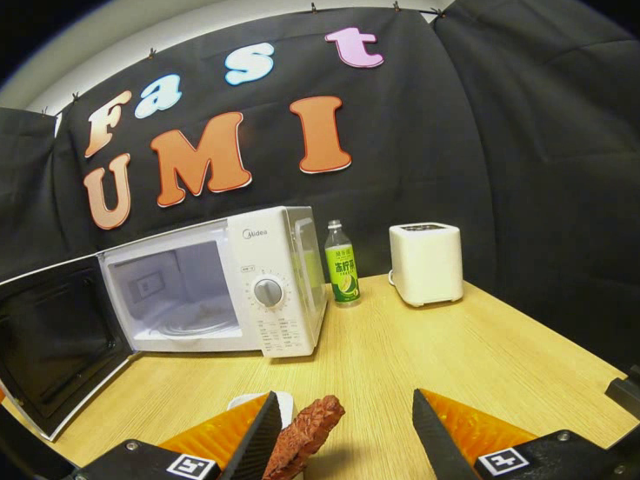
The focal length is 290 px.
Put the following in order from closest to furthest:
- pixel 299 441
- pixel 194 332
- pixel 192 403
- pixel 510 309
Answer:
pixel 299 441 < pixel 192 403 < pixel 510 309 < pixel 194 332

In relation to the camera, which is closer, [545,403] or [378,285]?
[545,403]

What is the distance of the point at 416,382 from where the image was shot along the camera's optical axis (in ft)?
0.895

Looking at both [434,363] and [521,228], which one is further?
[521,228]

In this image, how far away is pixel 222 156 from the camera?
2.625 feet

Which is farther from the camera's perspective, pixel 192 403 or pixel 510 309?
pixel 510 309

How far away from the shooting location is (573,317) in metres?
0.509

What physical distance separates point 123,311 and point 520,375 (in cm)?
68.3

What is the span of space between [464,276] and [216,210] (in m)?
0.824

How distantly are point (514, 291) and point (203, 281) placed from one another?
3.020 ft

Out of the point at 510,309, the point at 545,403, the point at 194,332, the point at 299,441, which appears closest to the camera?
the point at 299,441

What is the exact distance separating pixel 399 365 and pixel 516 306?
649 mm

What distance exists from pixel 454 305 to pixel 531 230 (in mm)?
436

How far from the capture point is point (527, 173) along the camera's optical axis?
0.617 meters

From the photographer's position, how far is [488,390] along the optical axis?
0.218 meters

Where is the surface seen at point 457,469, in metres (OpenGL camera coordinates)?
(0.047, -0.089, -0.053)

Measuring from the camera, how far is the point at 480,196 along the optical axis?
2.489ft

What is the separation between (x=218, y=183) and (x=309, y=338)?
2.122 ft

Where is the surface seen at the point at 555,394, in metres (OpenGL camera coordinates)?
(0.249, -0.177, -0.163)

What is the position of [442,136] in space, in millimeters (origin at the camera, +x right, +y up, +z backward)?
(368, 379, -748)

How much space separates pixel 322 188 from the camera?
800 mm

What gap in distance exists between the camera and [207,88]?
77.1cm

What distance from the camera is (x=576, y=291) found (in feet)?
1.656
